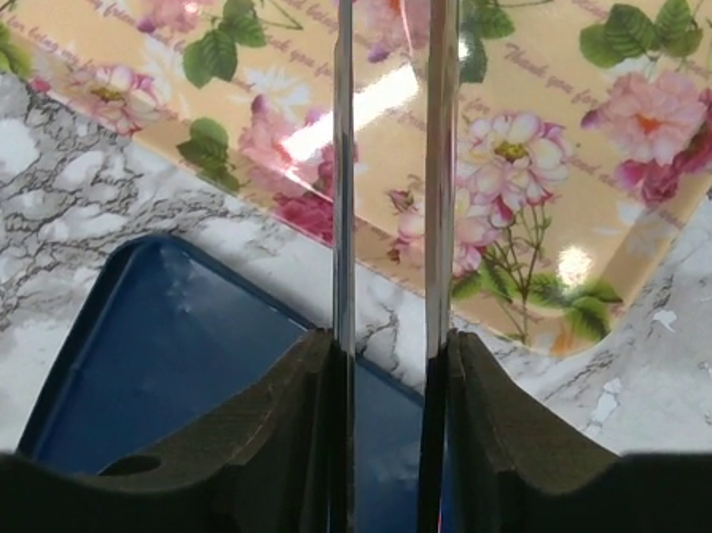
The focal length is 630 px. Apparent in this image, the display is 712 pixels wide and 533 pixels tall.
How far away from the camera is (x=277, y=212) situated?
225 millimetres

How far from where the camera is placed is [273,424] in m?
0.090

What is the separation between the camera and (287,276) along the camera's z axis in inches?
9.79

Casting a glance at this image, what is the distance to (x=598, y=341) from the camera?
204 millimetres

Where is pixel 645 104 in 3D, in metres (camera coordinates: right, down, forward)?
(0.094, -0.053, 0.194)

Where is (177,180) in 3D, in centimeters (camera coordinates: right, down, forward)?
(-6.9, -3.3, 25.0)

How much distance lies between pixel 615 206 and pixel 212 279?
0.156 m

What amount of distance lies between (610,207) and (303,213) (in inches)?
4.23

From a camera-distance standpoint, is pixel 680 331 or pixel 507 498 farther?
pixel 680 331

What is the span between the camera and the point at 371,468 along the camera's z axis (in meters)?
0.259

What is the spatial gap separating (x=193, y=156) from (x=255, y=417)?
0.157m

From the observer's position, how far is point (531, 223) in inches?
8.44

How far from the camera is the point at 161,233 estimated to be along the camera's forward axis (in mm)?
257

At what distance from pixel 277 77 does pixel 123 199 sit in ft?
0.275

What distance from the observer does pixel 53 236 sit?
0.892ft

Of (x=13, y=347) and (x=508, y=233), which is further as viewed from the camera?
(x=13, y=347)

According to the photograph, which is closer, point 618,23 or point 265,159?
point 618,23

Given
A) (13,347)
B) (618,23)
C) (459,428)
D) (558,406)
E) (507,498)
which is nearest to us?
(507,498)

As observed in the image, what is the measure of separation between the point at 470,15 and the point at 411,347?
0.401ft

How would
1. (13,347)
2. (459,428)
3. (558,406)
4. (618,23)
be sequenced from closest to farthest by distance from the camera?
(459,428)
(618,23)
(558,406)
(13,347)

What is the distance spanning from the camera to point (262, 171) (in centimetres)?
23.4

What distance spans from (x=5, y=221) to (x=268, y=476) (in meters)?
0.243

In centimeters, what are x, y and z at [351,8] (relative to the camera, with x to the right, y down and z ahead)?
(-0.1, -8.6, 20.8)
